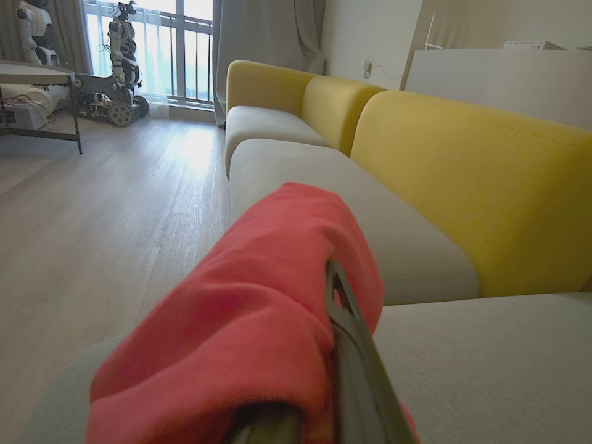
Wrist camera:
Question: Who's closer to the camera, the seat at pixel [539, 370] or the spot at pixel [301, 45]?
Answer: the seat at pixel [539, 370]

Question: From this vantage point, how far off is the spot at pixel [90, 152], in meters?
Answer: approximately 2.013 meters

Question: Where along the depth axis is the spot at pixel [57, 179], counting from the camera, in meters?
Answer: approximately 1.599 meters

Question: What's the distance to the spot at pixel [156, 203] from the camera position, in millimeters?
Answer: approximately 1503 millimeters

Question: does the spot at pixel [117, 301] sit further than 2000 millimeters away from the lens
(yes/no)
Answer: no

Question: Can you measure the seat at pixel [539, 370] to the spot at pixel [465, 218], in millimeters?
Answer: approximately 444 millimeters

